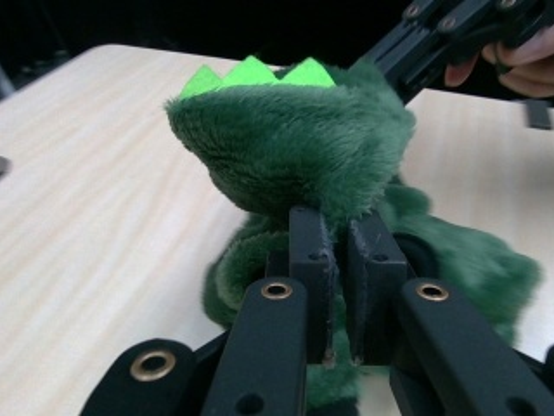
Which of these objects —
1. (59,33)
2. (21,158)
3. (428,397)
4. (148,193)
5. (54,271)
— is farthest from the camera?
(59,33)

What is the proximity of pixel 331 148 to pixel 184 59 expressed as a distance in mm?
416

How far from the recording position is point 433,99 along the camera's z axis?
1.166 ft

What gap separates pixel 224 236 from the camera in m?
0.257

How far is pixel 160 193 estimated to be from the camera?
292 mm

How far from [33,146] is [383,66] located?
1.067 feet

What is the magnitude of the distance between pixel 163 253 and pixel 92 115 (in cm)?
20.7

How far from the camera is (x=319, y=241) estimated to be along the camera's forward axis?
0.266 feet

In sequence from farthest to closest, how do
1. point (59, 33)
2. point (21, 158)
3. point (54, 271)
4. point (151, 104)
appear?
point (59, 33) → point (151, 104) → point (21, 158) → point (54, 271)

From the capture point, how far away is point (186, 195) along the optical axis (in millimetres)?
289

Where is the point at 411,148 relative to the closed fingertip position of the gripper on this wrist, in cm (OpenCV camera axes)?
(9.7, -5.8, 19.6)

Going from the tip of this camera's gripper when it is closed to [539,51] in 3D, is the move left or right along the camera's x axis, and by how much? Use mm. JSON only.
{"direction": "right", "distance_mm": 95}

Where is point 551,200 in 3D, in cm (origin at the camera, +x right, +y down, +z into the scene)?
(19.7, -0.6, 25.8)

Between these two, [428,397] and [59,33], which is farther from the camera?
[59,33]

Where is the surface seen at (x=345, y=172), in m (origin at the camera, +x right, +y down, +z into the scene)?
(0.017, -0.009, 0.093)

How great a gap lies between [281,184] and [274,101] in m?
0.021

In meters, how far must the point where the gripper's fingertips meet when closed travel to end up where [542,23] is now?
0.125

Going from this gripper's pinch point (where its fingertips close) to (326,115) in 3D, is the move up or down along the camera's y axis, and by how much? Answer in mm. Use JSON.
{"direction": "up", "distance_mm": 30}

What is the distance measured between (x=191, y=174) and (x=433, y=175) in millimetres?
191

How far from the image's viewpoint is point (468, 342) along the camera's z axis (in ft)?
0.176

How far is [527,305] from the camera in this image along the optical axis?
0.672 feet

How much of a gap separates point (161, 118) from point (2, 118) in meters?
0.164

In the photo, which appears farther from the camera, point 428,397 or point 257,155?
point 257,155

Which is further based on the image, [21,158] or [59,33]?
[59,33]

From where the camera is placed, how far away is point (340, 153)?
9.2 cm

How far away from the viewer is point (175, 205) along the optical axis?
0.282 meters

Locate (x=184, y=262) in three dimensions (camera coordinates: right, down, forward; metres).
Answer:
(-0.059, 0.035, 0.244)
